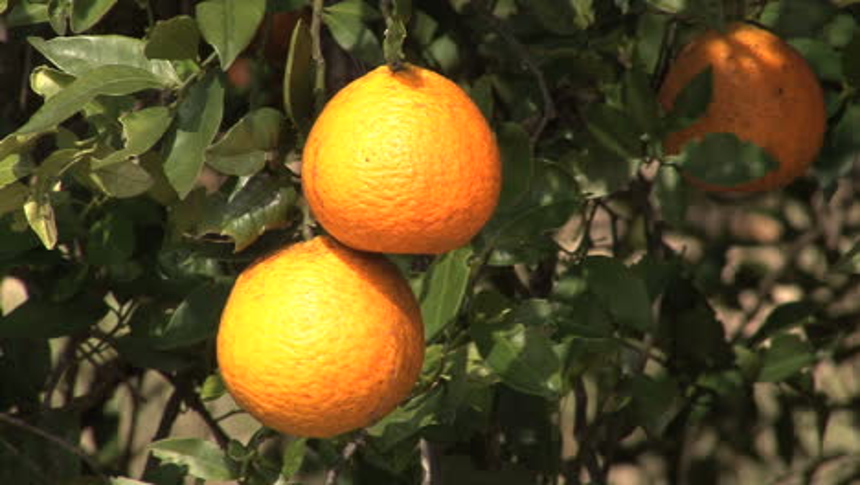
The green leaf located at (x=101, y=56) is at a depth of 87.2 cm.
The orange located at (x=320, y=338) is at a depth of 80.4 cm.
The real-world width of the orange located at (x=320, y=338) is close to 7.5 cm.
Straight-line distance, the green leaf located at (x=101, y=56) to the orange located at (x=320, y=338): 15.6 cm.
